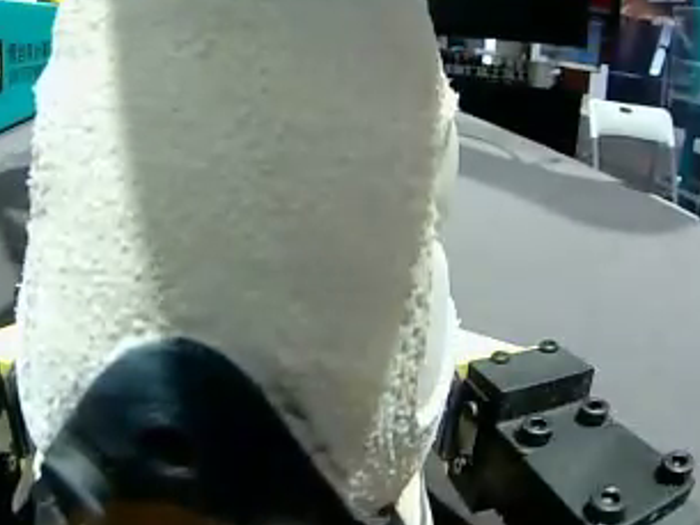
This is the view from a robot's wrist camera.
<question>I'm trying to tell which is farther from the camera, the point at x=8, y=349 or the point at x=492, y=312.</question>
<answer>The point at x=492, y=312 is farther.</answer>
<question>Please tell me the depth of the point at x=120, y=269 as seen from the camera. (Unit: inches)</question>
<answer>2.0 inches.</answer>
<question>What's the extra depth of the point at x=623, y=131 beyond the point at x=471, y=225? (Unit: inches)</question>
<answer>The point at x=623, y=131 is 52.8 inches farther back.</answer>
